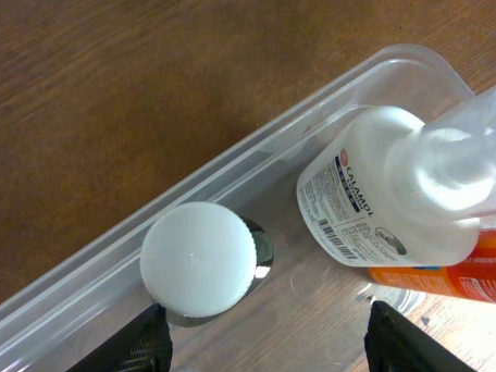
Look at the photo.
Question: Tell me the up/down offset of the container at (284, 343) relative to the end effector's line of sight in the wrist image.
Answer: 3.6 inches down

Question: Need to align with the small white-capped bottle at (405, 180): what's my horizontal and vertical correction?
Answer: 1.6 inches to the right, then 1.2 inches up

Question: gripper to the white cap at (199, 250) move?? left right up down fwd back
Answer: 0.7 inches to the left, then 0.8 inches up, then 0.2 inches forward

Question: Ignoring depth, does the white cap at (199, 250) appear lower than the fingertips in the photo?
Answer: no

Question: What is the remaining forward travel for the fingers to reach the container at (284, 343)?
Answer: 2.9 inches

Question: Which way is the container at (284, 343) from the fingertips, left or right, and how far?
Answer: 0.3 inches to the right

